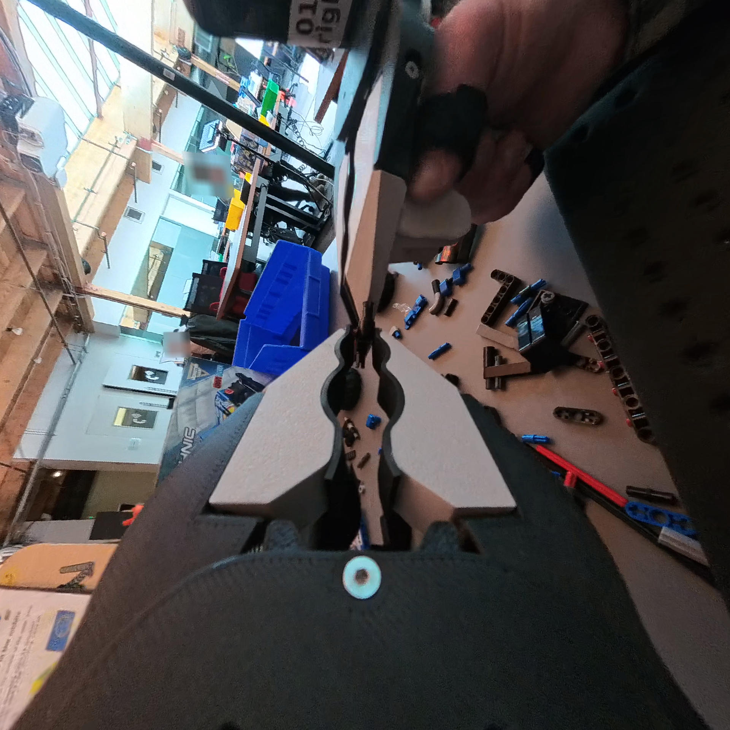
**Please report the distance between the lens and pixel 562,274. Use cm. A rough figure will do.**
20 centimeters

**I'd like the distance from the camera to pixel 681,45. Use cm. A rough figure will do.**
16 centimeters

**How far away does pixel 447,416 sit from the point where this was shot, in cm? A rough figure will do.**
9 centimeters

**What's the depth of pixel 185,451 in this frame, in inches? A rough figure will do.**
13 inches

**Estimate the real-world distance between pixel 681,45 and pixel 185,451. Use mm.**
473 millimeters

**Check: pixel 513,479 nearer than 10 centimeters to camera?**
yes

